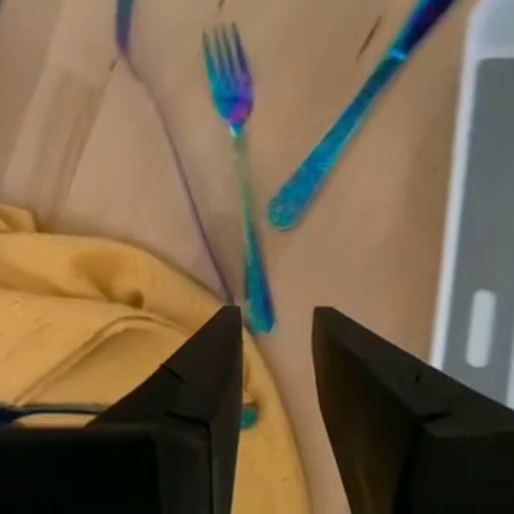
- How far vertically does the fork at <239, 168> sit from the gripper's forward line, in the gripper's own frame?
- up 5 mm
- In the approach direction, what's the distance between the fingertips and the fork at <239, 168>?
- 183 mm
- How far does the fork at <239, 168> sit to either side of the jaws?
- left 8 mm
